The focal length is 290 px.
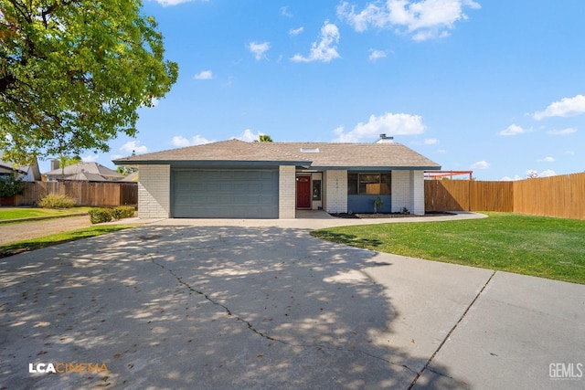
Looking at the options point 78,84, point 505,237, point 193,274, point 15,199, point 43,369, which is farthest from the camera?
point 15,199

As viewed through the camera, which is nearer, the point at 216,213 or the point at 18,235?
the point at 18,235

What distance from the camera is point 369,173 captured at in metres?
17.1

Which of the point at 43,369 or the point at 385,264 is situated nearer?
the point at 43,369

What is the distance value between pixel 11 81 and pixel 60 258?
13.4 feet

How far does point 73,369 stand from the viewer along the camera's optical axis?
2408 mm

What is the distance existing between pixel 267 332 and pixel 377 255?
13.1 feet

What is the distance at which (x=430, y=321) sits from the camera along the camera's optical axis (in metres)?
3.22

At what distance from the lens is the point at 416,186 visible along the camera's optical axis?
54.8 feet

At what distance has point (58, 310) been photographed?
140 inches

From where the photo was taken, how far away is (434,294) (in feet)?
13.3

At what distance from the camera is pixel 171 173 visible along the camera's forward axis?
13680 millimetres

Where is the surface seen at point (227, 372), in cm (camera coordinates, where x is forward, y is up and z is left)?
(231, -142, 52)

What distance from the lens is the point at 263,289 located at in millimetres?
4270

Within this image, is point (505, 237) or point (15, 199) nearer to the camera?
point (505, 237)

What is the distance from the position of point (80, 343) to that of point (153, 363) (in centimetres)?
93

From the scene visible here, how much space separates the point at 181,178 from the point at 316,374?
12925 mm

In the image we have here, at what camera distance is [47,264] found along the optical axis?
18.3 feet

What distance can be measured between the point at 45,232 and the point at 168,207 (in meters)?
4.52

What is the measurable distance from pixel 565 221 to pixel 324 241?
470 inches

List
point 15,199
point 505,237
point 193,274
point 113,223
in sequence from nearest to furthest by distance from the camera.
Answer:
point 193,274 < point 505,237 < point 113,223 < point 15,199

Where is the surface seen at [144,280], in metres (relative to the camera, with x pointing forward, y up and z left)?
(4.64, -1.38, 2.38)

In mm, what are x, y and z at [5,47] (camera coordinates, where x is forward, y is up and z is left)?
(5934, 3051, 5924)
